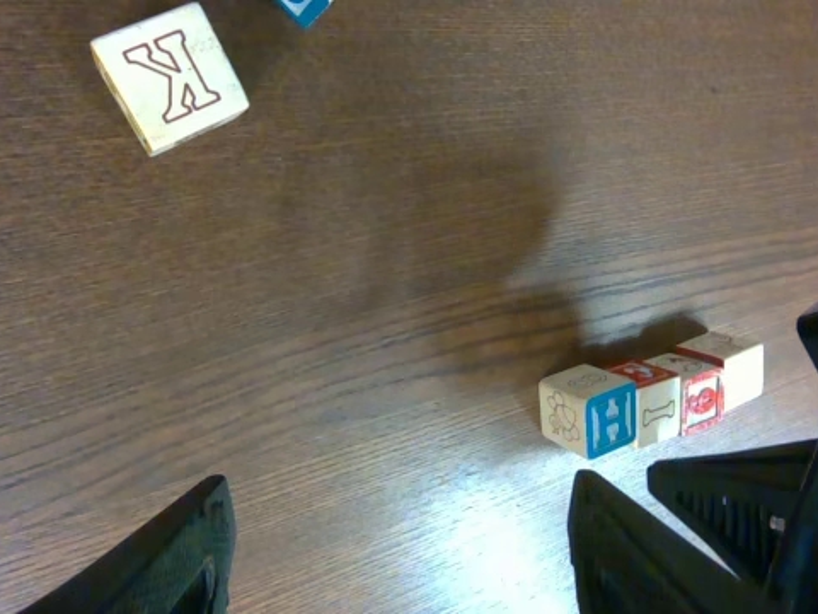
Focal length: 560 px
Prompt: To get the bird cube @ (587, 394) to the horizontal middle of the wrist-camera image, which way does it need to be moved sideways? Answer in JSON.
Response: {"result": "left"}

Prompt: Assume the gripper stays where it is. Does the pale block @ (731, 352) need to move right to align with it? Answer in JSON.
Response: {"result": false}

